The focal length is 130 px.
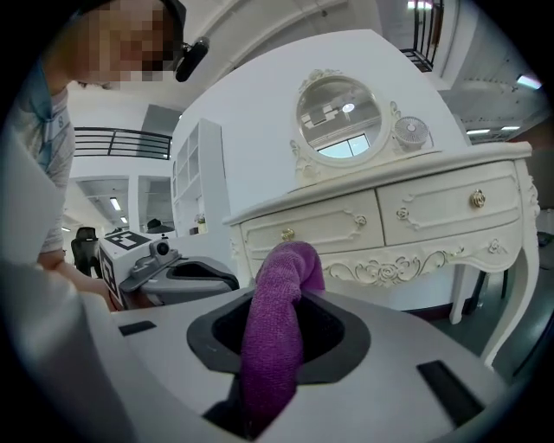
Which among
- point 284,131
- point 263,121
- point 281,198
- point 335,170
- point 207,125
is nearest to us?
point 281,198

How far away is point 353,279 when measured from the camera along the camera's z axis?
0.251m

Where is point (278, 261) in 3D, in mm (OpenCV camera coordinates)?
(-1, 30, 97)

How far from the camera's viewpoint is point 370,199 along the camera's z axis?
0.230 metres

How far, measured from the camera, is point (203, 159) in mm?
1011

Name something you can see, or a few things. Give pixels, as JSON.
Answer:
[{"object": "oval mirror", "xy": [338, 118]}]

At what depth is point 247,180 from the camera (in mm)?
1000

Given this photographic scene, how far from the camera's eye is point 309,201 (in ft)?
0.929

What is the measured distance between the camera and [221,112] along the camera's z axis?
118.0 cm

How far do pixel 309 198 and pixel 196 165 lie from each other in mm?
1342

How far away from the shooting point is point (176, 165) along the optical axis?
1373 mm

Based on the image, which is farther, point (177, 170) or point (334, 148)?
point (177, 170)

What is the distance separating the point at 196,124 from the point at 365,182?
5.237 ft

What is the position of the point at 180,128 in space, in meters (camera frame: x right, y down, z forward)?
(-2.186, -2.076, 2.090)

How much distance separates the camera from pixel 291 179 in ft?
2.526

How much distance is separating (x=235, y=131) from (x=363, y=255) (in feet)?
4.491

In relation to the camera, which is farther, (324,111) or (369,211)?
(324,111)

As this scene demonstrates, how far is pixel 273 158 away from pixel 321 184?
68.1cm
